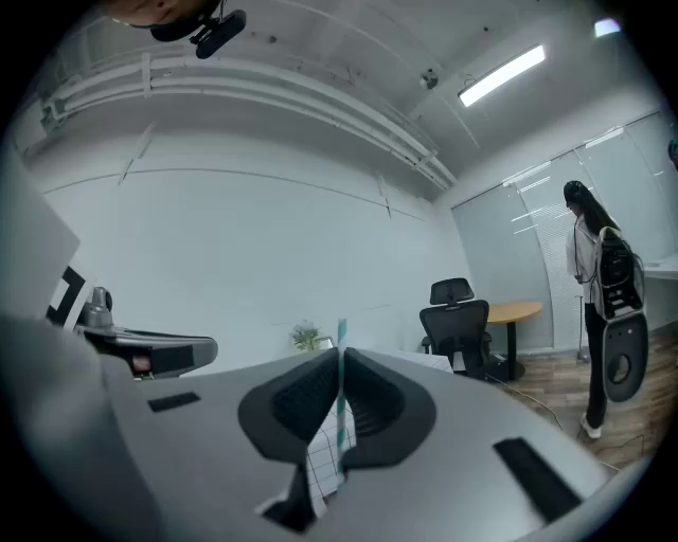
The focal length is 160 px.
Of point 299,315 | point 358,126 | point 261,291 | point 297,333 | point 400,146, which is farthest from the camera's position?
point 400,146

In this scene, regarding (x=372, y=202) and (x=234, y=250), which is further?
(x=372, y=202)

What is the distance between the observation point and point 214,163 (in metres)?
0.911

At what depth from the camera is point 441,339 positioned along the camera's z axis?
3.752 ft

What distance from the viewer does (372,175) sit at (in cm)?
189.3

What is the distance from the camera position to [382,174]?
204.5 cm

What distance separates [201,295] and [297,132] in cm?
185.1

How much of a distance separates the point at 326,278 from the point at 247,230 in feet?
2.161

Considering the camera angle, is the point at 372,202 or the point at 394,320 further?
the point at 372,202

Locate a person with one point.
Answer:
[600, 308]

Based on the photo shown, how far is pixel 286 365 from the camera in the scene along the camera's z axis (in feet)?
0.259

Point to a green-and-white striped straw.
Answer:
(340, 408)

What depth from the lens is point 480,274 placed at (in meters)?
2.001

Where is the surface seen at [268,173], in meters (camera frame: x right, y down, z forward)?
(-0.602, -0.809, 1.141)

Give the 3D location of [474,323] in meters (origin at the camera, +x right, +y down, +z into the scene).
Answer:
(1.008, 0.403, 0.976)

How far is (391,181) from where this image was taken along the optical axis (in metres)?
2.103

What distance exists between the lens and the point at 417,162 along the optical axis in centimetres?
180.2

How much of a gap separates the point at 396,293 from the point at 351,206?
0.976 metres

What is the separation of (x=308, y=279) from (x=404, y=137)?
6.113ft
